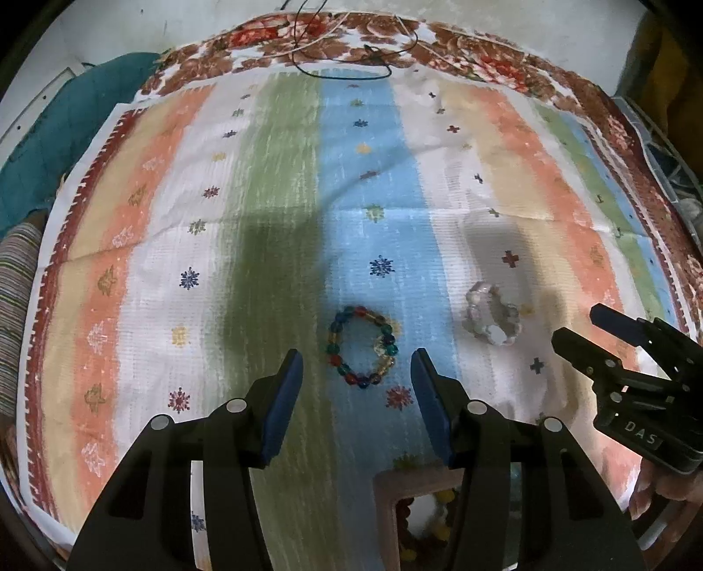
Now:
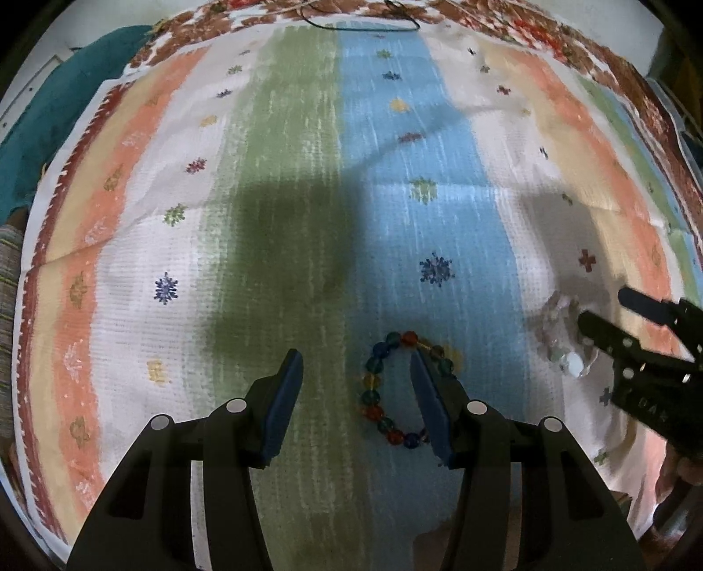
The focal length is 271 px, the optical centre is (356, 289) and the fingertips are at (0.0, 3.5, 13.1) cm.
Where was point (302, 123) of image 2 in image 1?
[291, 164]
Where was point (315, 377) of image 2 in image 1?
[294, 335]
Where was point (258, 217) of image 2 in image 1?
[259, 232]
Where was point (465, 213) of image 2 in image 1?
[404, 228]
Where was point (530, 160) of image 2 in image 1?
[464, 185]
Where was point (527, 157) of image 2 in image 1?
[462, 183]
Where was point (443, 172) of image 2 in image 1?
[390, 199]
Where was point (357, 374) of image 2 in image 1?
[324, 333]
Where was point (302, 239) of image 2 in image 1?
[289, 247]
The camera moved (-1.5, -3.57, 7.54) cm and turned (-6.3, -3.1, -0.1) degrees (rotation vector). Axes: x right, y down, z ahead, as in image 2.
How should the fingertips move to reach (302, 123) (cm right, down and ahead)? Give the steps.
Same point in image 1: (291, 164)
Lens distortion: too large to triangulate
Depth by eye ~ 20.1 cm
Right of the camera ~ -4.7 cm
Down from the camera ~ -14.6 cm
From the fingertips = (right, down, depth) - fingertips = (-4.7, -14.6, 20.1) - (0.0, 3.5, 13.1) = (-4.7, -18.1, 7.0) cm
Between the fingers? no
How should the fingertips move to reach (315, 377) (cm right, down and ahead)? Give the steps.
Same point in image 1: (294, 335)
Lens distortion: small
Without the rotation = (294, 335) rotated by (6.3, 3.1, 0.1) degrees = (310, 304)
Disparity in y = 304 - 377 = -73 px
Pixels from centre = 304 - 289 = 15 px
Depth = (focal length * move down - pixels from centre * move ahead) / disparity = (271 * (-3.57) - 15 * 7.54) / (-73) = (-967.47 - 113.1) / (-73) = -1080.57 / (-73) = 14.8 cm
Right of the camera ~ -2.3 cm
Down from the camera ~ 5.0 cm
From the fingertips = (right, down, depth) - fingertips = (-2.3, 5.0, 14.8) - (0.0, 3.5, 13.1) = (-2.3, 1.5, 1.7) cm
Between the fingers? no
